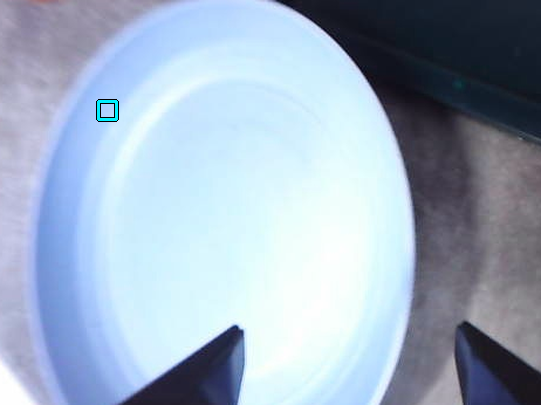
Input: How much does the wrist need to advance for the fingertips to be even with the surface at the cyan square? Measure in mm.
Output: 133
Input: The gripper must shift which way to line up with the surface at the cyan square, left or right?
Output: left
